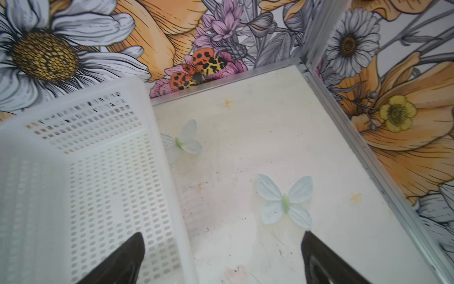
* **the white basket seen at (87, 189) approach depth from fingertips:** 7.5 inches.
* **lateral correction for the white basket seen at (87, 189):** Left.
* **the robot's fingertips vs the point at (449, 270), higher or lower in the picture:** Higher.
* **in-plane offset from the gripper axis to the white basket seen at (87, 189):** Left 10.6 inches and down 4.9 inches.
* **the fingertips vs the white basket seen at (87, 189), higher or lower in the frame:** Lower.
